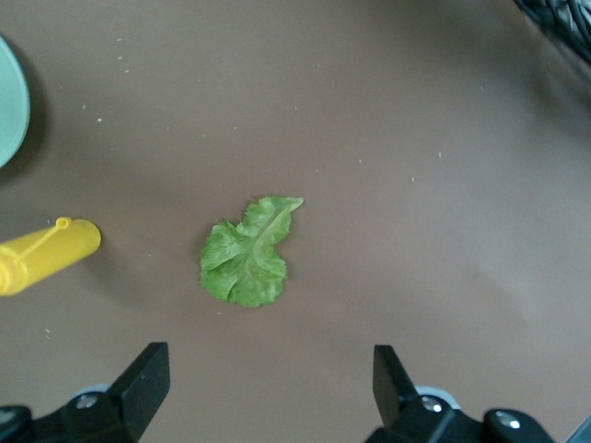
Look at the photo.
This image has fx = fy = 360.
camera-to-yellow squeeze bottle distance (cm): 33.5
the leaf offset from fingertips along pointing direction (cm): 30.1
the yellow squeeze bottle in-plane fingertip correction (cm; positive means right and down): (-23.9, -0.7)
the leaf lateral displacement from the fingertips (cm; use signs: + is right): -5.7
